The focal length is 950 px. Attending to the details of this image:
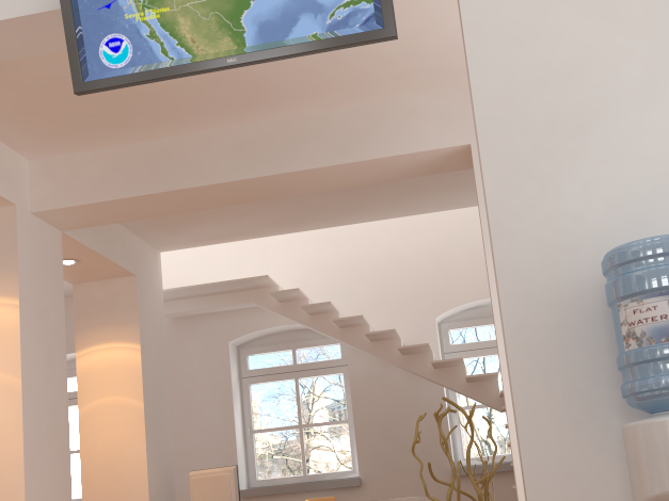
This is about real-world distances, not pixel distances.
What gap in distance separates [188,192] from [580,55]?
3566 millimetres

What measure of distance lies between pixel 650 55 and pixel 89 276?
19.9 ft

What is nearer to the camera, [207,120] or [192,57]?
[192,57]

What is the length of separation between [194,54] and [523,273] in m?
1.63

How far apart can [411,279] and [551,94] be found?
6.54 m

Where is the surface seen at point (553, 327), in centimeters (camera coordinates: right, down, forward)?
(82, 29, 354)

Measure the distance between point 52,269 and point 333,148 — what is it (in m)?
2.30

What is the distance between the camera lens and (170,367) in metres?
10.5

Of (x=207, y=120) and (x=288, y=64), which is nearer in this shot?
(x=288, y=64)

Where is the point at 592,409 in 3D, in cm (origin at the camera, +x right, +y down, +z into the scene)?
(94, 58, 344)

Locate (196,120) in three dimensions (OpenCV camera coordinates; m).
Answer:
(-0.94, -0.88, 6.53)

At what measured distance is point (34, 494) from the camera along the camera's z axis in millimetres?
6204

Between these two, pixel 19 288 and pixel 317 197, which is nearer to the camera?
pixel 19 288

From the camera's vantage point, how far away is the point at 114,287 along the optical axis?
8.74 meters

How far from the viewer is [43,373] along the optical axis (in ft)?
21.7

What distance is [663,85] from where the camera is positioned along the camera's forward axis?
3693 millimetres

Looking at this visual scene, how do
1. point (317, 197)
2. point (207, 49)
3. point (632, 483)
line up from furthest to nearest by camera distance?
point (317, 197)
point (207, 49)
point (632, 483)

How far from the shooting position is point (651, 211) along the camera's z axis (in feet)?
11.8

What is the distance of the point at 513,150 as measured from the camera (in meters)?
3.73

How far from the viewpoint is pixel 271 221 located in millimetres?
8874

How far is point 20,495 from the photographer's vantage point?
6083mm

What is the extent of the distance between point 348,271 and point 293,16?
6.57 metres

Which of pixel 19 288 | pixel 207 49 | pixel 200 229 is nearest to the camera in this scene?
pixel 207 49
